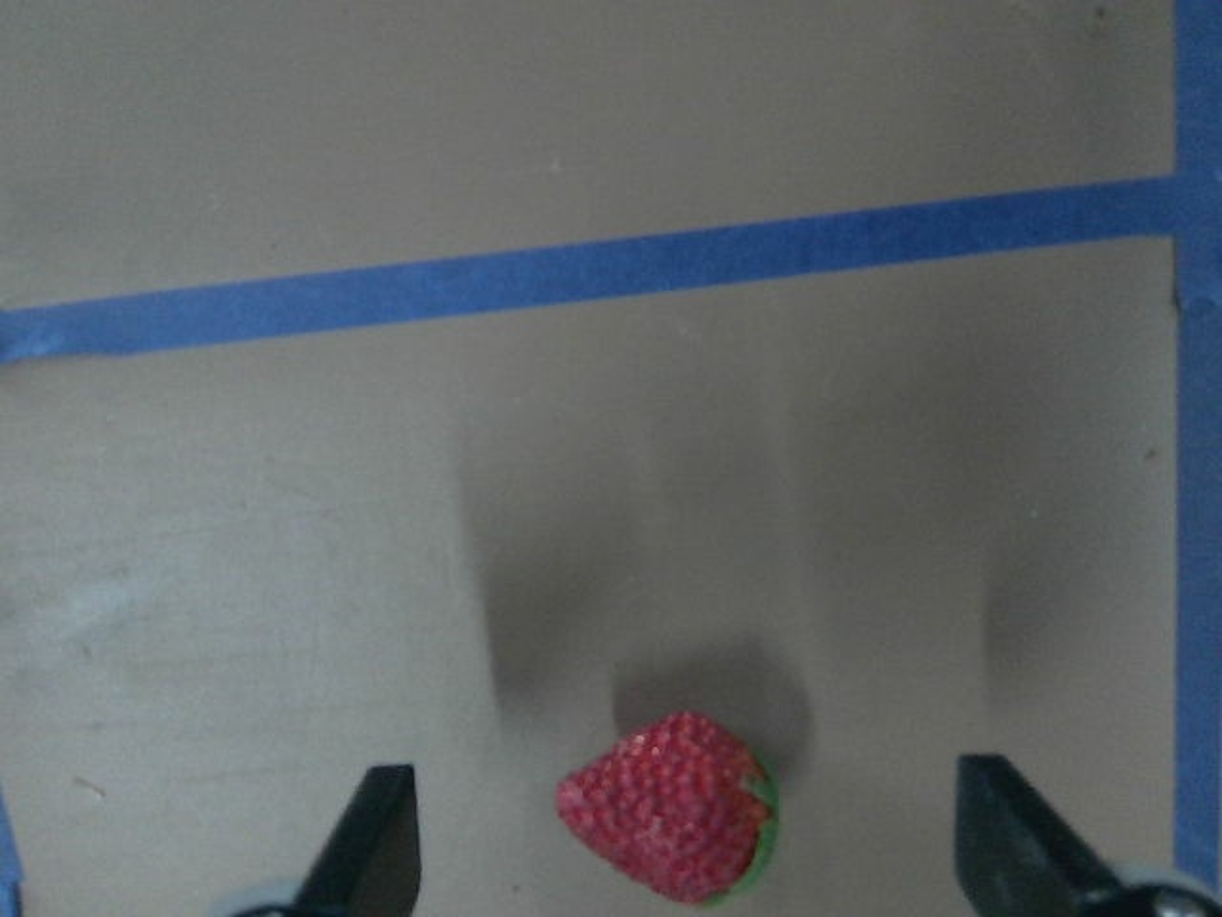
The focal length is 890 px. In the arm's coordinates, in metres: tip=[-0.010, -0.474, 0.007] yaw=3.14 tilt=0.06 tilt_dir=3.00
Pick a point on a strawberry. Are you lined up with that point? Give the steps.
Strawberry: at (669, 833)
Where the gripper would land: (681, 780)
Error right in the picture ≈ -0.004 m
Error up in the picture ≈ -0.004 m
Picture right, in the arm's axes = (cos(yaw), sin(yaw)) = (cos(3.14), sin(3.14)) = (-1.000, 0.002)
Picture up, in the arm's axes = (-sin(yaw), cos(yaw)) = (-0.002, -1.000)
Move = error right · picture right + error up · picture up = -0.004 · (-1.000, 0.002) + (-0.004) · (-0.002, -1.000) = (0.004, 0.004) m
Goal = tip + move = (-0.010, -0.474) + (0.004, 0.004) = (-0.006, -0.470) m
Length of the move = √(0.004² + 0.004²) = 0.006 m
Lined up (within 0.02 m)? 0.006 < 0.02, so yes
